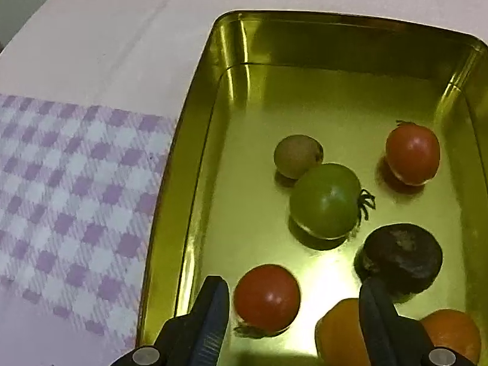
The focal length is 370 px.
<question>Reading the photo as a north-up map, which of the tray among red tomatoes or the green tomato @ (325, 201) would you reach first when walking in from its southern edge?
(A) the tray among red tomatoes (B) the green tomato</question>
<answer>B</answer>
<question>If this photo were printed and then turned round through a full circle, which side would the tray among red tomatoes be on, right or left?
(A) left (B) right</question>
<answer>B</answer>
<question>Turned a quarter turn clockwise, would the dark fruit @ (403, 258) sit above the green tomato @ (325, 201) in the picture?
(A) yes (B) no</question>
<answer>B</answer>
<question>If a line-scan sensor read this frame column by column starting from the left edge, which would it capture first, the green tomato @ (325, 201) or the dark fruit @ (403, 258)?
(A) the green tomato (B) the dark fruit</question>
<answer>A</answer>
